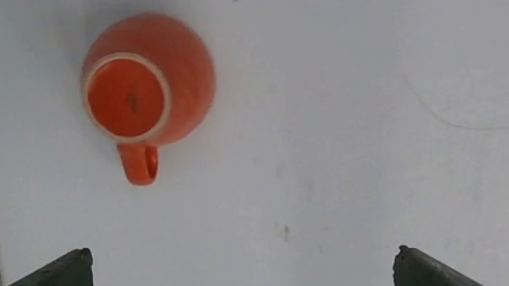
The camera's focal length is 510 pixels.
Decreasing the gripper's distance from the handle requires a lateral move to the left.
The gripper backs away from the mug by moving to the right.
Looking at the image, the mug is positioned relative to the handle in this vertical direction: up.
